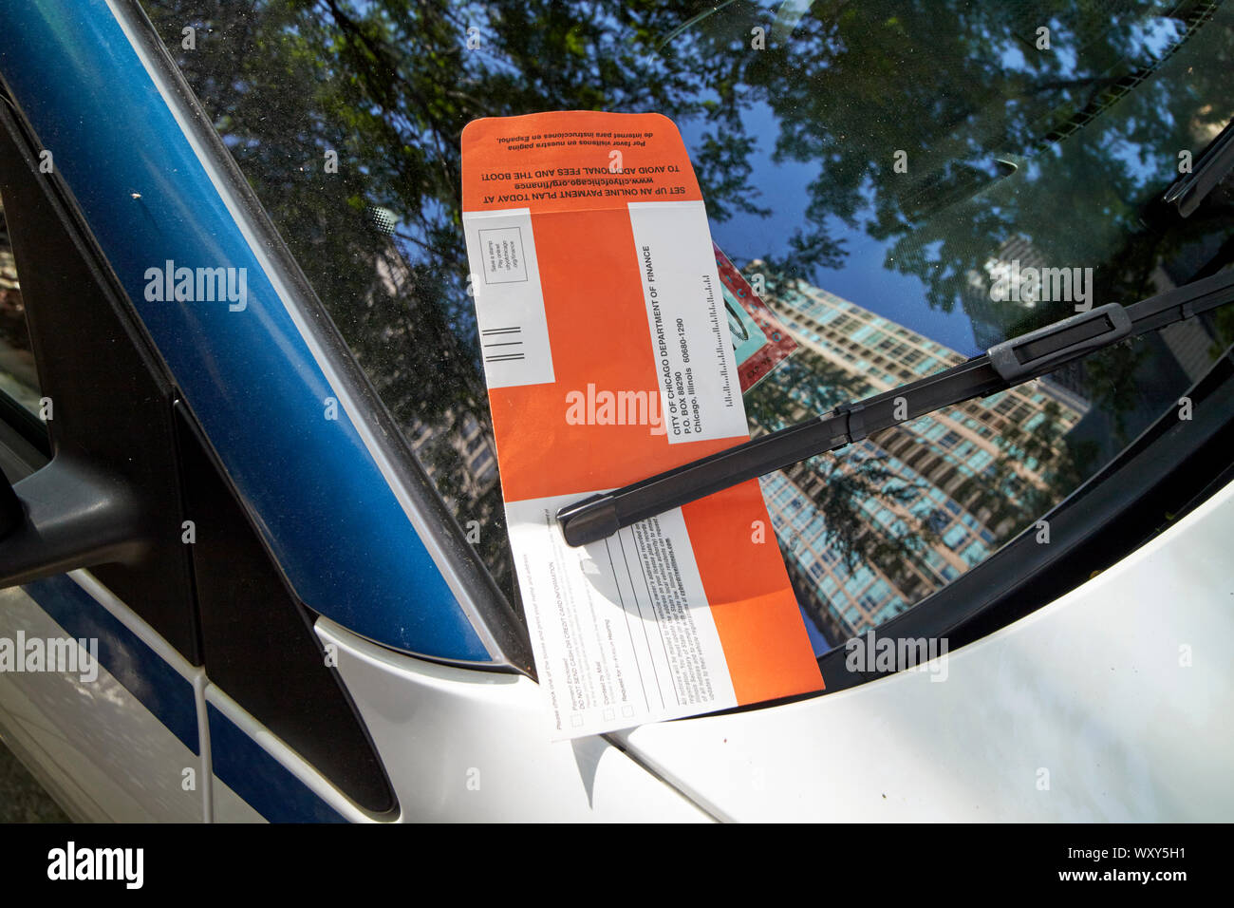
How long is the parking ticket envelope at its longest point? -> 23.5 centimeters
Teleop here, how wide is the parking ticket envelope so I can set the jaws? -> 9.5 centimeters
